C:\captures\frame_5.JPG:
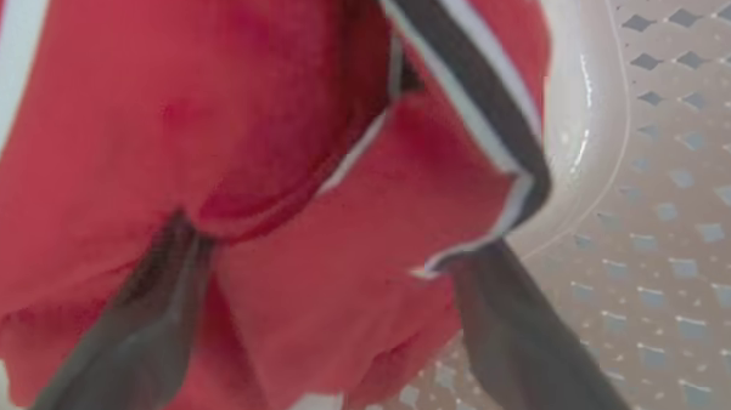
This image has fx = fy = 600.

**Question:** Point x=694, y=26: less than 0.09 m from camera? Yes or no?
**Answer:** No.

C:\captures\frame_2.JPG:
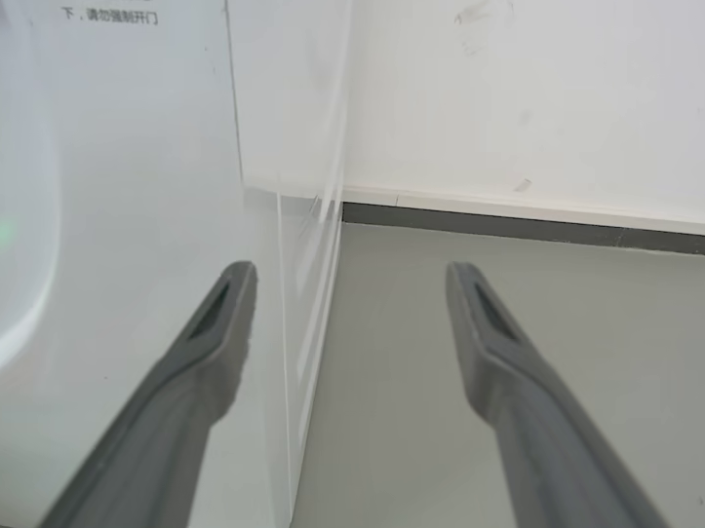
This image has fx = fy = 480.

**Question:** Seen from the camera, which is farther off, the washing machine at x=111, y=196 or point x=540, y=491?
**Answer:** The washing machine at x=111, y=196.

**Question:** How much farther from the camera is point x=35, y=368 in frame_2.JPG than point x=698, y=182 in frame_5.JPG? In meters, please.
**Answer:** 0.063 m.

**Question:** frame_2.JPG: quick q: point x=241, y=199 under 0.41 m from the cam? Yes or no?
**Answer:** Yes.

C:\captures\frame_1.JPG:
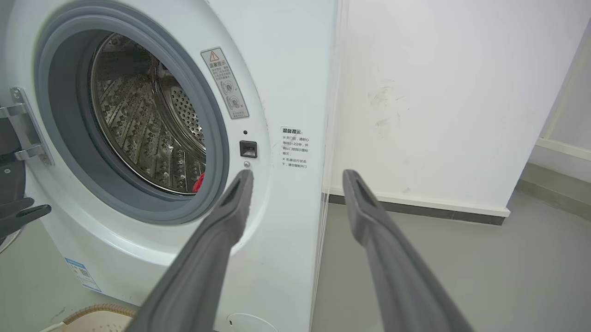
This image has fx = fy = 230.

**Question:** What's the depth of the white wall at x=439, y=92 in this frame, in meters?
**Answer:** 0.724 m.

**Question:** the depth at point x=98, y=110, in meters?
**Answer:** 0.446 m.

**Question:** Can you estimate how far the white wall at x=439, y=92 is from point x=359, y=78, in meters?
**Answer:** 0.258 m.

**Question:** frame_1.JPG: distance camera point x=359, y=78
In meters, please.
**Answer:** 0.774 m.

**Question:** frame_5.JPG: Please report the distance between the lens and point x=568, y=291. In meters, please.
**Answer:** 0.204 m.

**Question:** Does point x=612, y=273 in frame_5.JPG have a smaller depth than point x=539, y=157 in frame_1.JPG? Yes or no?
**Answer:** Yes.

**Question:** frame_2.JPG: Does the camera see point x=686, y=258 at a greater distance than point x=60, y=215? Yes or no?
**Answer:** Yes.

